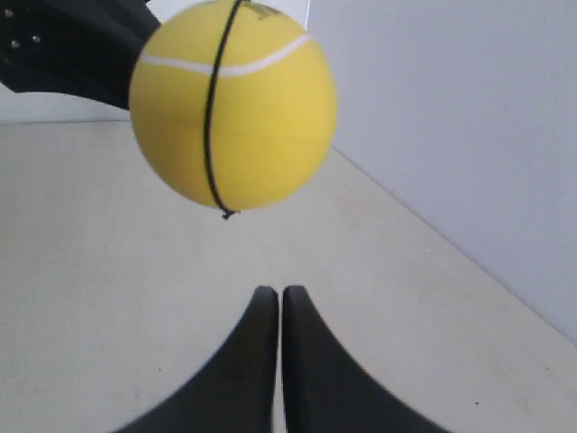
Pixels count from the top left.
lens-to-point at x=253, y=316 distance: 3.8 inches
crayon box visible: no
ball position in the image: x=233, y=104
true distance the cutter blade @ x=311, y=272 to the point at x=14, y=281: not visible
